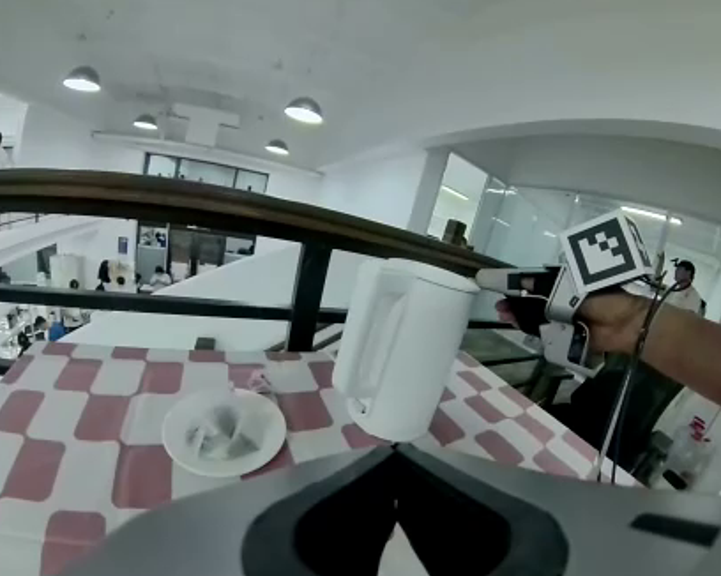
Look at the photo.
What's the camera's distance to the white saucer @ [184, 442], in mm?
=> 246 mm.
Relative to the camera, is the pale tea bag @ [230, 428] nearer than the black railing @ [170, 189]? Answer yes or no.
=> Yes.
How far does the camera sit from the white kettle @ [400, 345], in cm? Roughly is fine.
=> 32 cm.
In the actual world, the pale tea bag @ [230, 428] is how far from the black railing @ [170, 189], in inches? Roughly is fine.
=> 16 in.
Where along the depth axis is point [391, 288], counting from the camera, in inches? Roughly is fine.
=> 11 in.
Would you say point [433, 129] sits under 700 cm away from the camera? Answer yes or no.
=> Yes.
